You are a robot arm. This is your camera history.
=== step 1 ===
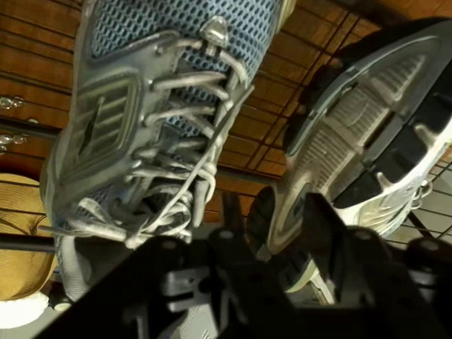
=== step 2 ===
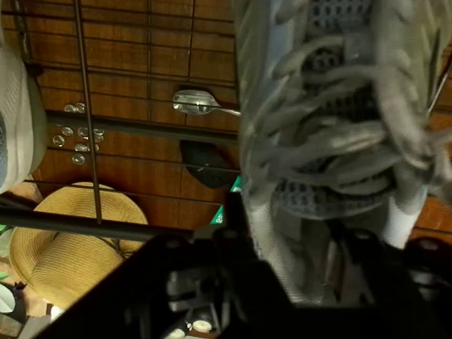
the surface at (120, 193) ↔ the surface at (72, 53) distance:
0.250 meters
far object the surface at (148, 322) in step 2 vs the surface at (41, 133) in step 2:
the surface at (41, 133) in step 2
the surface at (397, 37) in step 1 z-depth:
0.258 meters
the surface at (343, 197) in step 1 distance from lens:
0.281 meters
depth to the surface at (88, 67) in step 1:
0.203 meters
